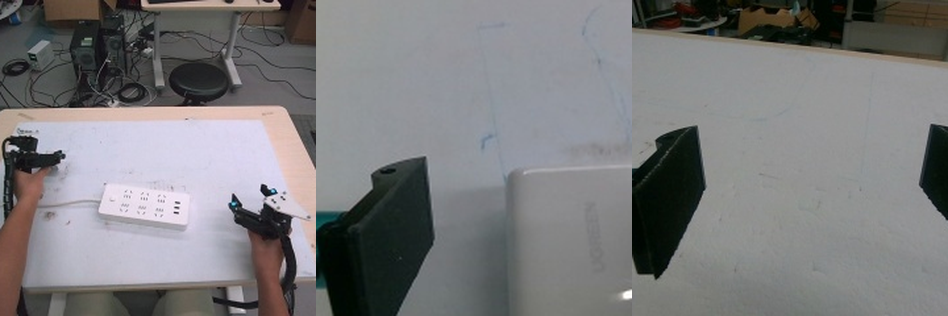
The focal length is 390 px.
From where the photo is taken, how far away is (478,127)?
0.533 feet

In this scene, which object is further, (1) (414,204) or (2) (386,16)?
(2) (386,16)

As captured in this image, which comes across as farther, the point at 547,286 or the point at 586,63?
the point at 586,63

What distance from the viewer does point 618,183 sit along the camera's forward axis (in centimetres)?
11.7

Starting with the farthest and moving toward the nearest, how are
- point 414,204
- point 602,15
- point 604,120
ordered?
point 602,15 → point 604,120 → point 414,204

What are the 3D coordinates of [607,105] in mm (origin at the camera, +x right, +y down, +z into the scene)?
(58, -23, 162)

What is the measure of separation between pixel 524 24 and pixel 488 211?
105mm

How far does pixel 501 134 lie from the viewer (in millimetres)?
159

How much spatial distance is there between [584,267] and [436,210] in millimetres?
61

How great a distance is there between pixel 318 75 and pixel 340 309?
0.139 metres

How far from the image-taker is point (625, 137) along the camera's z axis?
0.152 meters

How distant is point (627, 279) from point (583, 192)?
0.030m

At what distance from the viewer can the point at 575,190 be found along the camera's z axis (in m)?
0.118

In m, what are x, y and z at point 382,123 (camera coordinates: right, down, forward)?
(-0.037, -0.014, 0.169)

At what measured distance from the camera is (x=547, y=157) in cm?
15.1

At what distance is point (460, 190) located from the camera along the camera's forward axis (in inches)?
5.77

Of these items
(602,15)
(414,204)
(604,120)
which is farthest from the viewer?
(602,15)

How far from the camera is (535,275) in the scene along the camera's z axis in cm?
10.4

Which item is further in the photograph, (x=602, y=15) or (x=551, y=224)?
(x=602, y=15)

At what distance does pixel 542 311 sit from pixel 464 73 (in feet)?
0.379

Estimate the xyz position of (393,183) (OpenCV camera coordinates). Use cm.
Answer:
(-1.7, 0.6, 8.9)

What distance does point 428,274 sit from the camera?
13.0cm
